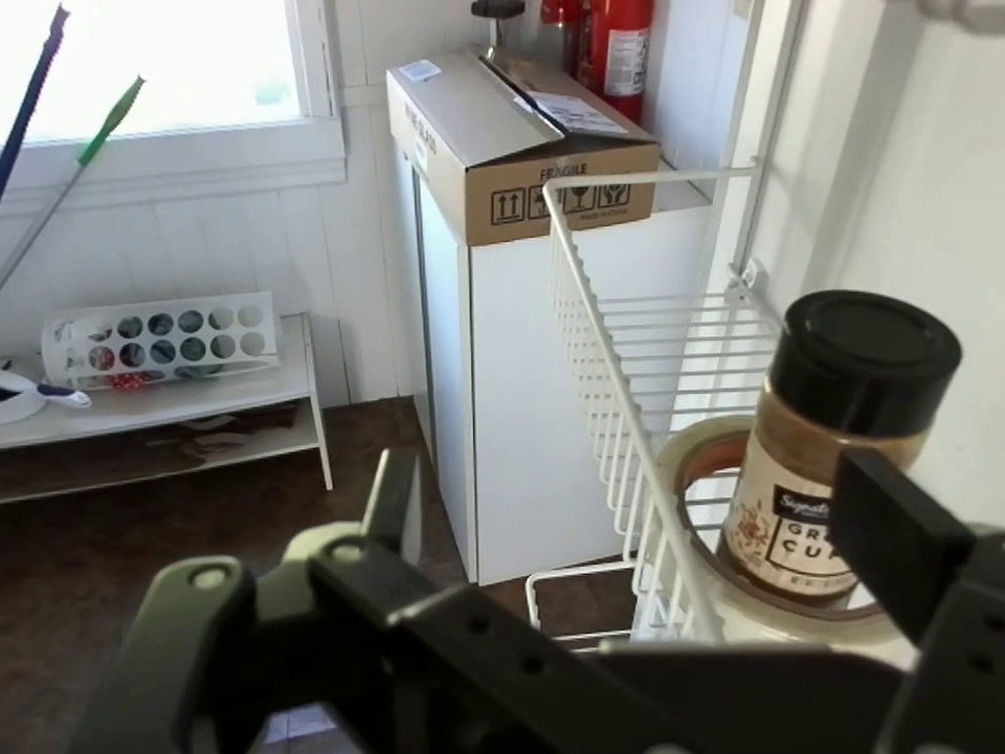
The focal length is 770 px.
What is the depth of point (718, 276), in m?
0.426
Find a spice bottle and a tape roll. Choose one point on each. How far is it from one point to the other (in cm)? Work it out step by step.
Spice bottle: pixel (867, 357), depth: about 18.9 cm
Tape roll: pixel (704, 451), depth: about 28.7 cm
Difference across the image: about 3.4 cm
Depth difference = 28.7 - 18.9 = 9.8 cm
Straight-line distance = sqrt(difference across the image^2 + depth difference^2) = sqrt(3.4^2 + 9.8^2) = 10.4 cm
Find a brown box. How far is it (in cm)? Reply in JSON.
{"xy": [499, 127], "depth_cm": 95.5}
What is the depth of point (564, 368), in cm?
115.5
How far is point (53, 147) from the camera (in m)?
1.369
